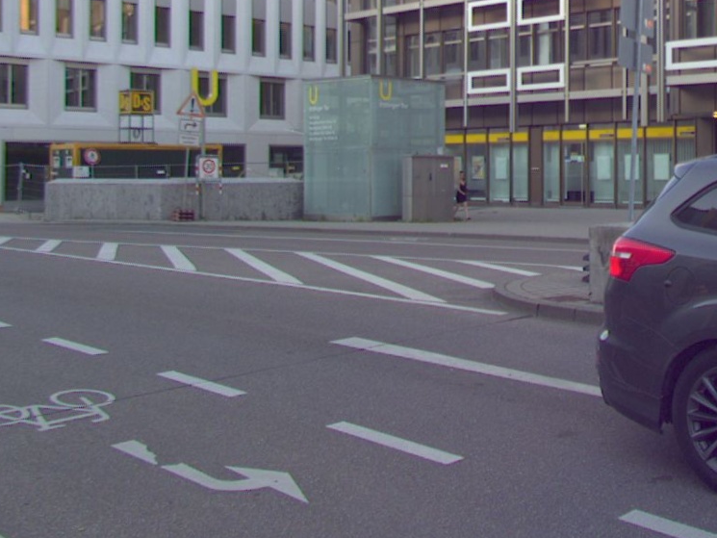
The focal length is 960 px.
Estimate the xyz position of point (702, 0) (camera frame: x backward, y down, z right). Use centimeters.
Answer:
(-2719, -783, 1028)

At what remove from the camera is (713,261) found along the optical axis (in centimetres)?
390

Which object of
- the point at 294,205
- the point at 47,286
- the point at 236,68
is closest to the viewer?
the point at 47,286

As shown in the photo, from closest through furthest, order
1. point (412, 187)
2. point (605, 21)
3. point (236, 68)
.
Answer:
1. point (412, 187)
2. point (605, 21)
3. point (236, 68)

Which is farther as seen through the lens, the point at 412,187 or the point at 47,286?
the point at 412,187

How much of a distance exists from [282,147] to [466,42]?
59.7 feet

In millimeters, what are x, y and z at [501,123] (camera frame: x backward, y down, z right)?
(-36872, -5414, 5493)

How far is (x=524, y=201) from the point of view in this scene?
37.1 m

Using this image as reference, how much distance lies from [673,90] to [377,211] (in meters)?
9.97

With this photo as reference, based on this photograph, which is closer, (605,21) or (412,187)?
(412,187)

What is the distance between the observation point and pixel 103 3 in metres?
47.0

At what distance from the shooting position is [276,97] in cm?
5320

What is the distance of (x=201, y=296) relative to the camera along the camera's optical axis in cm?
1084

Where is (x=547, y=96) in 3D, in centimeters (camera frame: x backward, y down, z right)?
(-3486, -616, 693)

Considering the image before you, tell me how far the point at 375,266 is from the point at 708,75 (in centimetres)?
1699

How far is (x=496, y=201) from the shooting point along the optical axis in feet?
125

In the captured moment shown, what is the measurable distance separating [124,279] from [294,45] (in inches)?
1635

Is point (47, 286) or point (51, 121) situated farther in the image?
point (51, 121)

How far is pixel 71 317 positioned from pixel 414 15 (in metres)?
32.7

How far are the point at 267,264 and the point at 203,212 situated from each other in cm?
1414

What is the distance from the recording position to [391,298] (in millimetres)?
10033

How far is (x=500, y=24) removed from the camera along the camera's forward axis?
36508 millimetres

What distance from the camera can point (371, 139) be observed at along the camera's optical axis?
2756 cm
